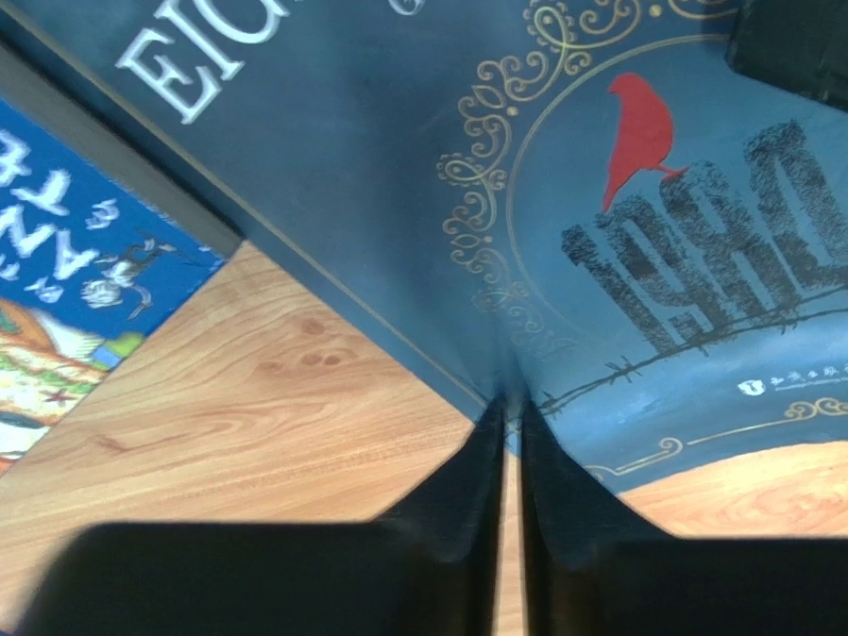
Input: Would a leftward sideways sweep of the gripper, in the camera's view, be the direction that could clip the dark blue-grey book at [698, 258]?
a. no
b. yes
Output: a
Input: Would the cartoon book at [16, 314] survive a crop that discards the right half of the image?
a. yes
b. no
Output: a
Input: If the cartoon book at [16, 314] were dragged vertically to the bottom of the photo, would the bottom-right quarter contain it?
a. no
b. yes
Output: a
